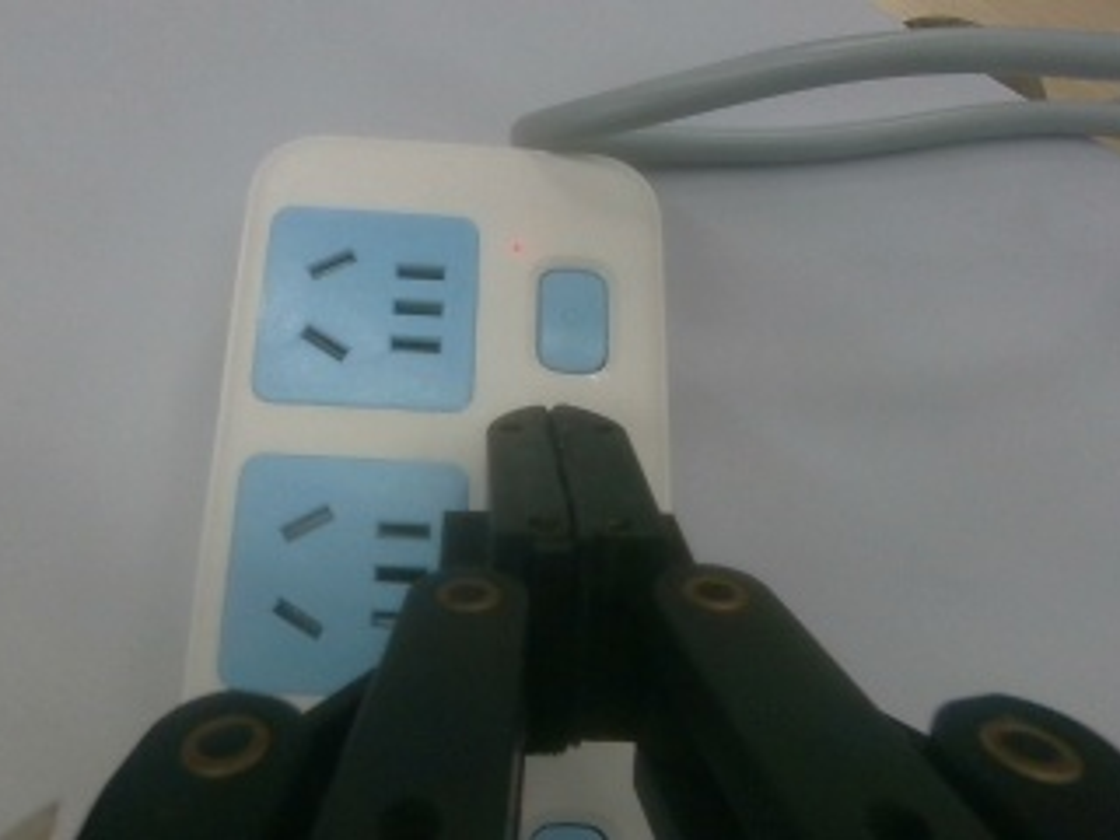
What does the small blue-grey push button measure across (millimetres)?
about 12 mm
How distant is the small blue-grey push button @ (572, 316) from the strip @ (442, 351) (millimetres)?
about 22 mm
